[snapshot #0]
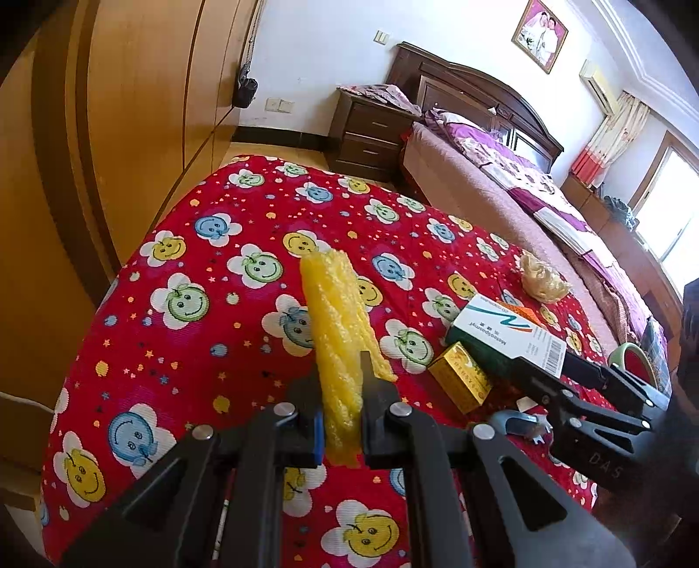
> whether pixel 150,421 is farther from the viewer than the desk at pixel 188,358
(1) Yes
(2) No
2
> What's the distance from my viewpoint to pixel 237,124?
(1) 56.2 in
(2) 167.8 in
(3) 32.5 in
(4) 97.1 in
1
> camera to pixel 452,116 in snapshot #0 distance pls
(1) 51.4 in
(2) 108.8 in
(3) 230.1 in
1
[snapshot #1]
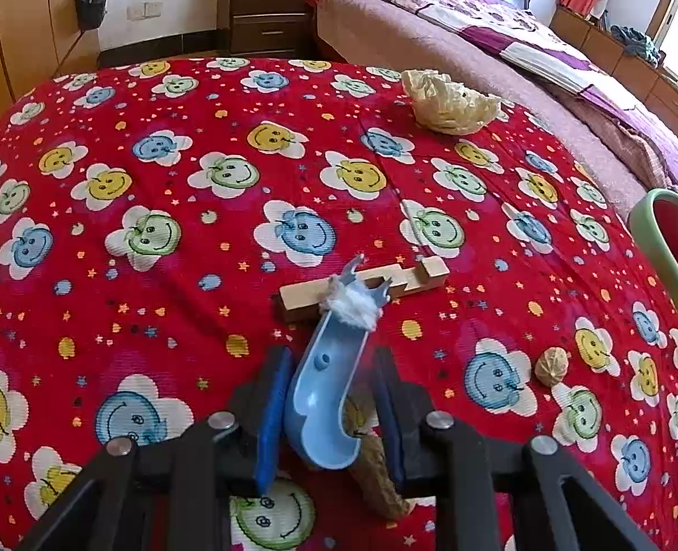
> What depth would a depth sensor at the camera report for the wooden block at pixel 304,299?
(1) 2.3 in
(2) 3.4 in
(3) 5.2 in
3
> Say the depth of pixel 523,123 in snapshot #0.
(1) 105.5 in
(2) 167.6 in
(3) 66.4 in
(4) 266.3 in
3
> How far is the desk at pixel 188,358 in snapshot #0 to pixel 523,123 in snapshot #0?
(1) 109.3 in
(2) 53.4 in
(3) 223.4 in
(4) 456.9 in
1
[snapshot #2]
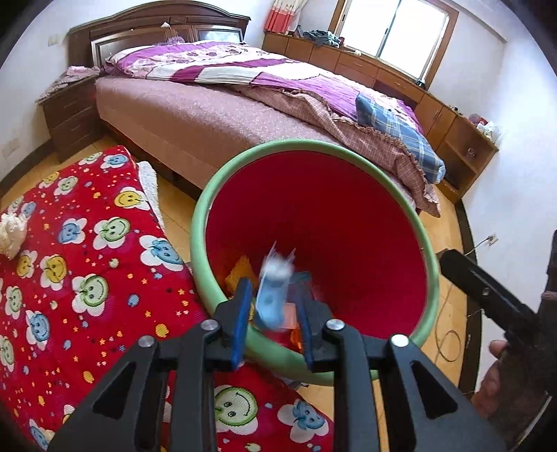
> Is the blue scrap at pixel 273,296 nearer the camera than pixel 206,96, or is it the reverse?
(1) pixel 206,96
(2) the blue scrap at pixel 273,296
2
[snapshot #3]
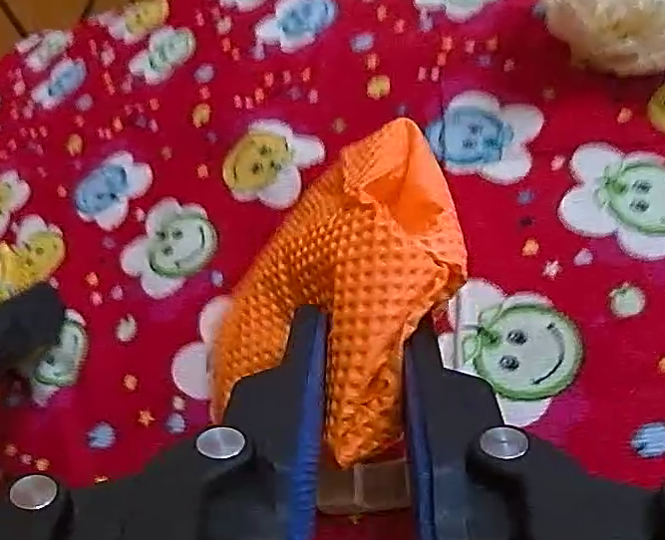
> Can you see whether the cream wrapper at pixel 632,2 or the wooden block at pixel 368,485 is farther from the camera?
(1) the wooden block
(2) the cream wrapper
2
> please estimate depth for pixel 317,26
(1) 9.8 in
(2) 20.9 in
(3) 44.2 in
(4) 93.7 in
1
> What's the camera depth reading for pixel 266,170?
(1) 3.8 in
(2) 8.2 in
2
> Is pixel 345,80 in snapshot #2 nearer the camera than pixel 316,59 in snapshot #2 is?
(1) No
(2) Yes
2
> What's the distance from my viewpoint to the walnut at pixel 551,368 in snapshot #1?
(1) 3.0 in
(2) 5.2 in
2
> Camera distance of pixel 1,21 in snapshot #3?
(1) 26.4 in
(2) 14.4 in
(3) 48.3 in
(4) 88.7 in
1
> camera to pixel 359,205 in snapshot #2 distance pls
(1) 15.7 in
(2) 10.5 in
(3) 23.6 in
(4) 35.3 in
2
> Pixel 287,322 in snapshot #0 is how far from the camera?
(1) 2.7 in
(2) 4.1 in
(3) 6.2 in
3
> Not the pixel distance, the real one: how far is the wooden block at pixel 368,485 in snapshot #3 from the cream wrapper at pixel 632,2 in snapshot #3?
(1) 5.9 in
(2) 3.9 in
1
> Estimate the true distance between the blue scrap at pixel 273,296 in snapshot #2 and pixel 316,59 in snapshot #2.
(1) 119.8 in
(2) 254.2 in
1
